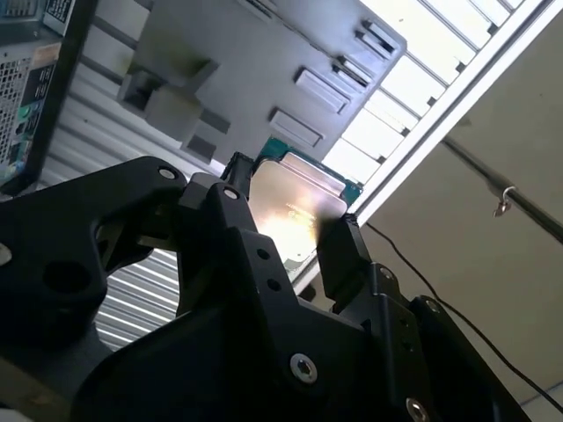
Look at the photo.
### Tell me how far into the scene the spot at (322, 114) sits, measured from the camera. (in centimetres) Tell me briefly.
Approximately 36.2 cm.

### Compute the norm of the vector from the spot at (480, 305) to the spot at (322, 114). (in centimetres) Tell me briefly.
About 169.7 cm.

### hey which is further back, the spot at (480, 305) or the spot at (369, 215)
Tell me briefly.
The farther one is the spot at (480, 305).

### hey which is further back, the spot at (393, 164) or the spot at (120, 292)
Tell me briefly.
The spot at (120, 292) is further.

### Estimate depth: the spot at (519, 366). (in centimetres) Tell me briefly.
197.1 cm, roughly.

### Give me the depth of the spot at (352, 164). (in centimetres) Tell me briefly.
It's about 40.2 cm away.

